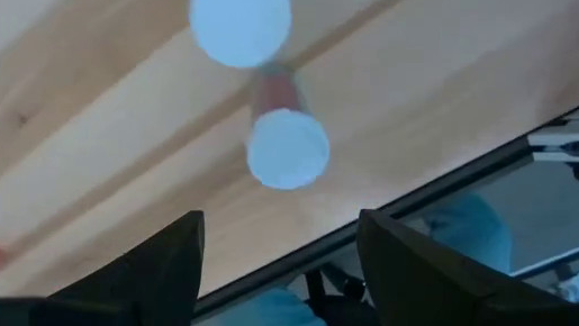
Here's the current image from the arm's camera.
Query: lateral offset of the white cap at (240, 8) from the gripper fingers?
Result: left: 12 mm
